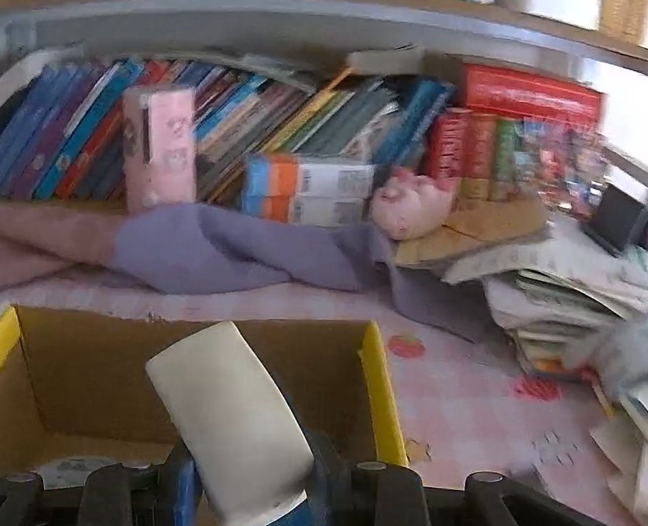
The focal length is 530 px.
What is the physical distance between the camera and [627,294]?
1.489 ft

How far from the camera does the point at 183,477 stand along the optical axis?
96 mm

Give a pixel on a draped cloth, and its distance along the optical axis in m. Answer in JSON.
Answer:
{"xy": [183, 249], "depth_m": 0.549}

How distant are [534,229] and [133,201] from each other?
452 millimetres

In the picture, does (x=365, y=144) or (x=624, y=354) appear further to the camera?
(x=365, y=144)

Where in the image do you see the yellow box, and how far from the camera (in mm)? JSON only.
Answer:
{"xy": [381, 391], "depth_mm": 272}

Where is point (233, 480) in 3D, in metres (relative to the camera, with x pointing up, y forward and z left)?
(-0.047, 0.106, 0.019)

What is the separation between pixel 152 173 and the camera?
563mm

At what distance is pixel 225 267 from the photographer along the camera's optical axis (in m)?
0.564

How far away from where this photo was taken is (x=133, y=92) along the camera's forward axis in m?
0.540

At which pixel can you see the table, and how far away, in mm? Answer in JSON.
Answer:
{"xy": [481, 362], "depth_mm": 493}

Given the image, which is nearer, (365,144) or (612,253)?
(612,253)

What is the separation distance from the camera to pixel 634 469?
35.4 cm

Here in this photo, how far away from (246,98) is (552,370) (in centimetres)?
45.4

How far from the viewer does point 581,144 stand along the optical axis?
0.625m

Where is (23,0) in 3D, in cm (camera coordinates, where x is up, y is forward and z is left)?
(31.3, 48.0, 32.7)

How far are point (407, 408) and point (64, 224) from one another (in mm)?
409

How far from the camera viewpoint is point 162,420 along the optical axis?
0.345m

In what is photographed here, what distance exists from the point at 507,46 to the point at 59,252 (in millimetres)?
702

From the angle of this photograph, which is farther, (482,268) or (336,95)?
(336,95)
